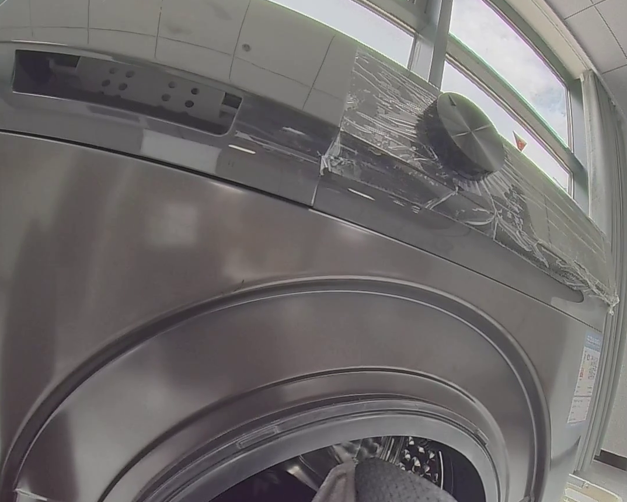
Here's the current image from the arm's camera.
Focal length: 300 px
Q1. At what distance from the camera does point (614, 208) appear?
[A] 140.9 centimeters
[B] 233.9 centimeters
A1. A

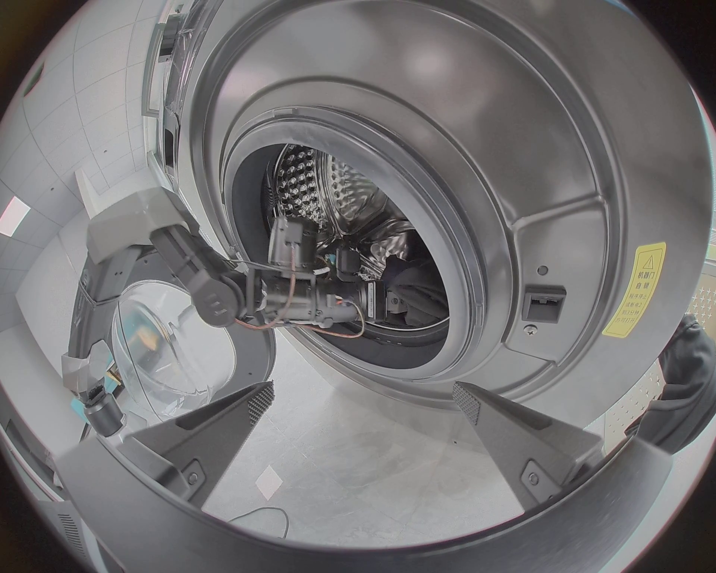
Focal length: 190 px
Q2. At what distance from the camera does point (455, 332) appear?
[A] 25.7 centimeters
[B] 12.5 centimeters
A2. B

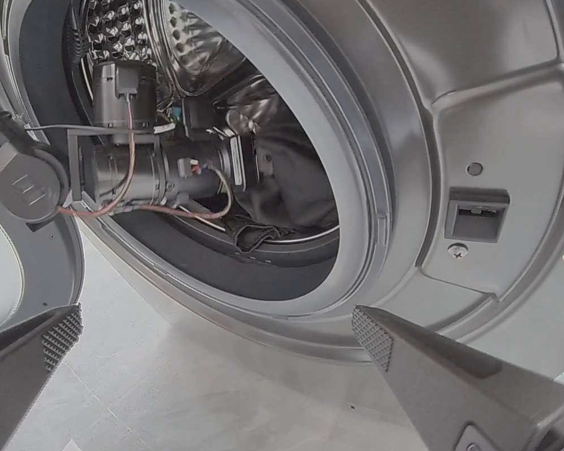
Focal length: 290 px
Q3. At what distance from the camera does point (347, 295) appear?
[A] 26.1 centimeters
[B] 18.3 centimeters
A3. B

